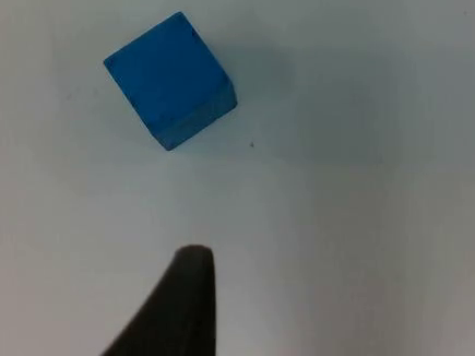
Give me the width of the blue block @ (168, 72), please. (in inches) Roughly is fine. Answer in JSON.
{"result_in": 2}
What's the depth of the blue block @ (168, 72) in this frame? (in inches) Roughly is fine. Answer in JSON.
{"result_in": 13}
